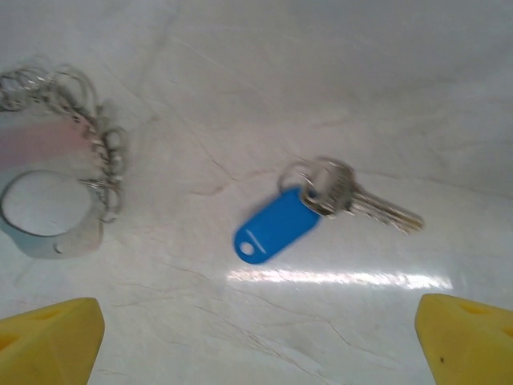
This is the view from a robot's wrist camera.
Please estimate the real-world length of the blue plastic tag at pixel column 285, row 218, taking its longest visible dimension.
It measures roughly 4.2 cm.

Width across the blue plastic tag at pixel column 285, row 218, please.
About 2.1 cm, judging by the image.

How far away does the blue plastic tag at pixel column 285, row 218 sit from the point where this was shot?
Its depth is about 15.0 cm.

